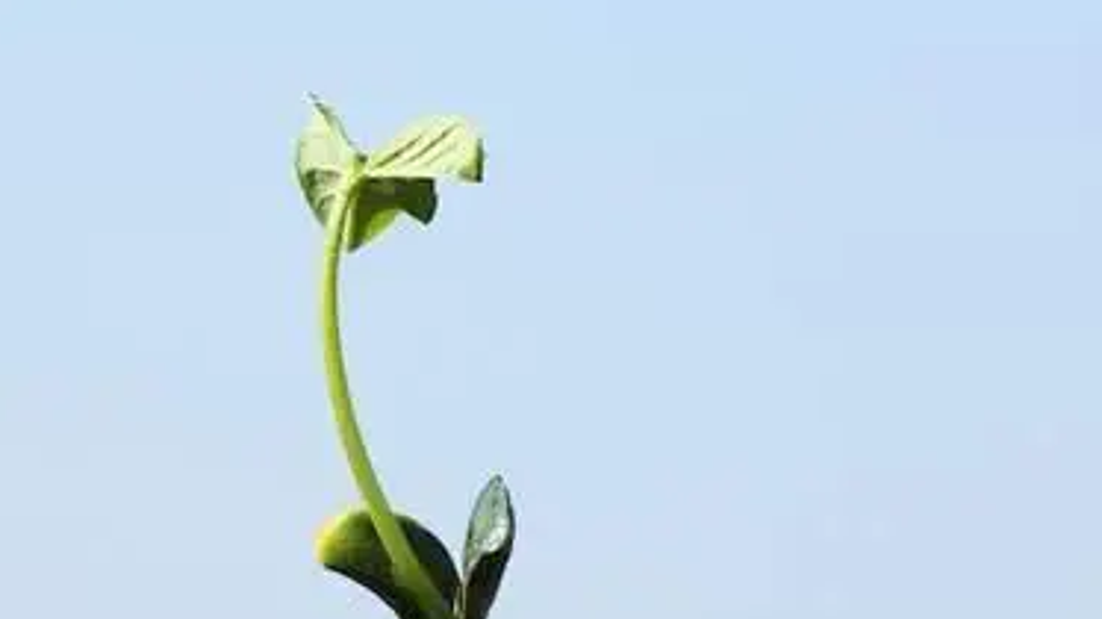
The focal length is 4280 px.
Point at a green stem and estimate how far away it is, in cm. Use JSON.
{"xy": [346, 405], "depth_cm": 40.2}
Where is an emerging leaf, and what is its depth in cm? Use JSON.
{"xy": [384, 169], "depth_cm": 40.5}
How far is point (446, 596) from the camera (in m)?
0.408
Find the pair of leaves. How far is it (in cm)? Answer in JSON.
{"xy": [434, 558], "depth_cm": 40.7}
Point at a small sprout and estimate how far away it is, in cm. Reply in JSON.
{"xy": [375, 523], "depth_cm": 40.2}
